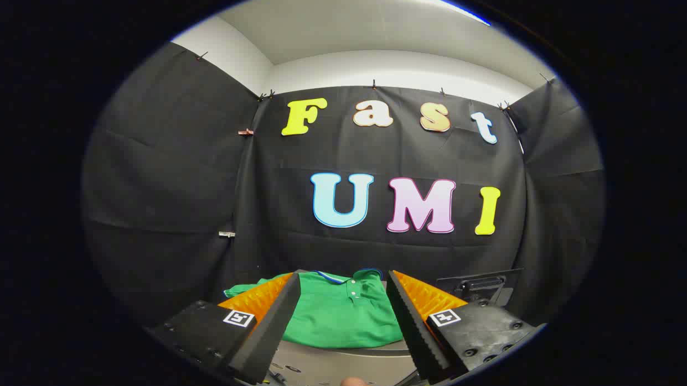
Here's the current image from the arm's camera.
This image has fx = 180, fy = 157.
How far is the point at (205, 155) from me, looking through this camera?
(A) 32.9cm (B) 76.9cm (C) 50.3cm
B
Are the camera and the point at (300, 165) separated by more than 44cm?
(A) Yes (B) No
A
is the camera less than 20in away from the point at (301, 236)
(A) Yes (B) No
B
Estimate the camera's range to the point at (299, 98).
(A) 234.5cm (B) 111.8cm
B
